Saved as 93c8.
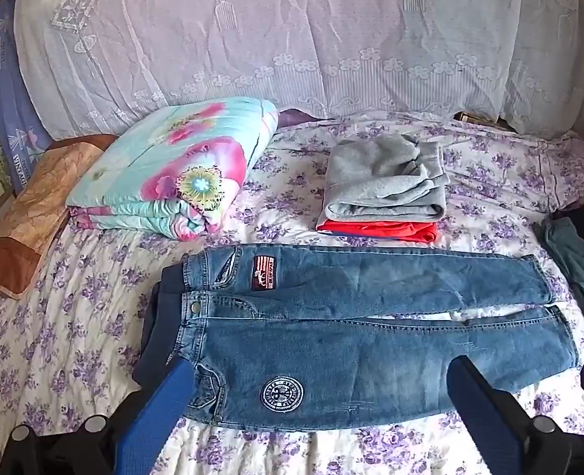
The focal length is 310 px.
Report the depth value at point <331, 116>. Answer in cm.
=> about 78.9 cm
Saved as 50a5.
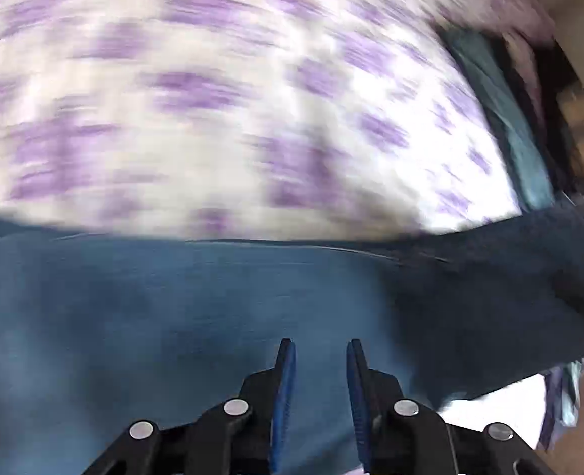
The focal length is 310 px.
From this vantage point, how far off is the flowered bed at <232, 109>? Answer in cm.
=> about 17.7 cm
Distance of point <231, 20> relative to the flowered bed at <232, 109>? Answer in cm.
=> about 9.3 cm
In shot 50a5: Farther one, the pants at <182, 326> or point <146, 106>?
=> point <146, 106>
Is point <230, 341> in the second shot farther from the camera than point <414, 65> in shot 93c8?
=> no
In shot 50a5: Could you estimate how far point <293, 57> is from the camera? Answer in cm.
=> about 21.3 cm
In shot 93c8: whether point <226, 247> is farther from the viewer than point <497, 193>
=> no
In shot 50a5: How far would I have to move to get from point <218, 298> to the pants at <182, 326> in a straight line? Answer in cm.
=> about 2.1 cm
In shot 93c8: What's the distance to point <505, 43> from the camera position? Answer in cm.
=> about 47.5 cm
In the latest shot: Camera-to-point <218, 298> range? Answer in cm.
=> about 13.7 cm
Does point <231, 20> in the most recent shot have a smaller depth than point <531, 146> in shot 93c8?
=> yes
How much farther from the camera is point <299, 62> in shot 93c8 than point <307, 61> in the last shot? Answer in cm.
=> 48.2 cm
